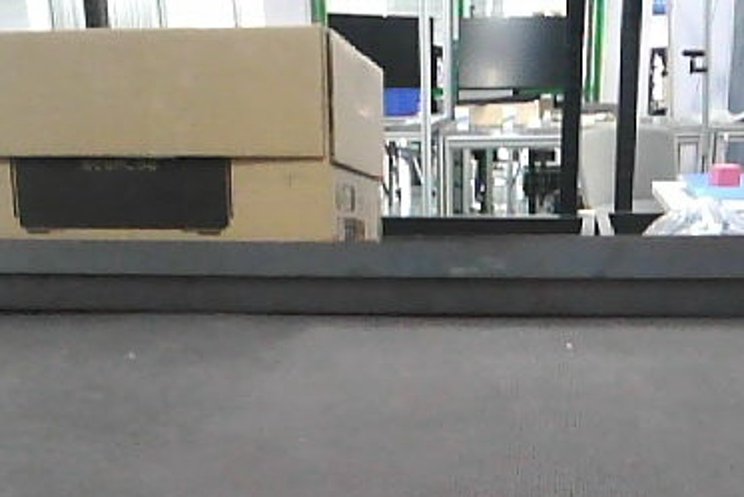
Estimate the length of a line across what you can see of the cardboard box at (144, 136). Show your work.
Real span ≈ 20.7 cm
Endpoints: (144, 30), (144, 236)
Span in pixels = 236 - 30 = 206 px
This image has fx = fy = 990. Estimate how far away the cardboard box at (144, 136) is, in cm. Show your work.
Distance = focal length * real span / span in pixels = 990 * 20.7 / 206 = 99.5 cm
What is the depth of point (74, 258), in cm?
104.0
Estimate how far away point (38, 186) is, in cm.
105.3
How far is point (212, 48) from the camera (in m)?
0.996
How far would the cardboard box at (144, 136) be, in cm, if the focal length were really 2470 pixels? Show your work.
Distance = focal length * real span / span in pixels = 2470 * 20.7 / 206 = 248.2 cm
